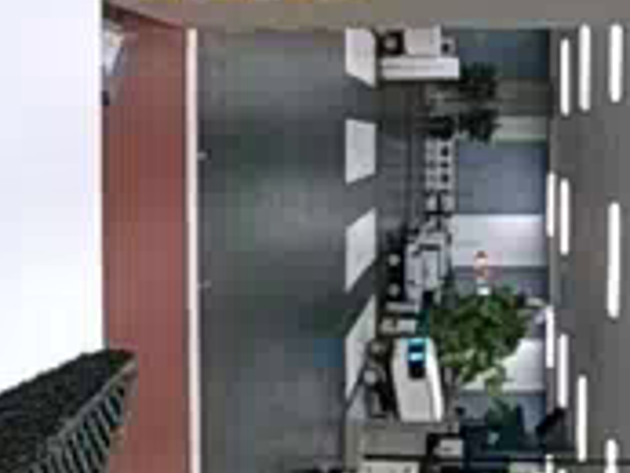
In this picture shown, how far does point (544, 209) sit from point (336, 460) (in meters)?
6.935

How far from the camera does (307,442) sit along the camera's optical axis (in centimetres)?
546.4

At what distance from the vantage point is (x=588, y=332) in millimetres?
9415

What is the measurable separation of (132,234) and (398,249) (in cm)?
819.8

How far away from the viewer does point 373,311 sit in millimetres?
8613

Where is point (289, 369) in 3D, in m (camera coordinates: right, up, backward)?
(-0.132, -0.799, -4.985)

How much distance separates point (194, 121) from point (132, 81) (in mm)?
527

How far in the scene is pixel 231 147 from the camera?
3783 mm

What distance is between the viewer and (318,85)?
562.9 cm

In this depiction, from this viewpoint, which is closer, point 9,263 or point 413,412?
point 9,263

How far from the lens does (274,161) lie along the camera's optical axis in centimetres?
450.0

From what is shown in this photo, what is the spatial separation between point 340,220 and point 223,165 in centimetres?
296.9

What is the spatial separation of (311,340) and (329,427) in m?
1.046

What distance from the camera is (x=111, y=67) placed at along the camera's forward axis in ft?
6.976

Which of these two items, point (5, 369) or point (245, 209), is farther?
point (245, 209)

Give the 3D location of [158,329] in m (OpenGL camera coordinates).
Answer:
(-0.549, -0.328, -3.031)

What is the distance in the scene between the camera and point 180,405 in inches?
128.39

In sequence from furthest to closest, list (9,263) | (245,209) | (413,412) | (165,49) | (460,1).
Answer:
1. (413,412)
2. (245,209)
3. (165,49)
4. (460,1)
5. (9,263)

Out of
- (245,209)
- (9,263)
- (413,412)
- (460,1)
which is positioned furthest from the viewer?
(413,412)

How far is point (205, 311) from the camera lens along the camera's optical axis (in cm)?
349.5

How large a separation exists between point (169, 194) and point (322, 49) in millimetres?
2964

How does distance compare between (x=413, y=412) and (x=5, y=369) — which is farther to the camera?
(x=413, y=412)

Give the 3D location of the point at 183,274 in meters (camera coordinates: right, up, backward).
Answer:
(-0.493, -0.141, -3.219)
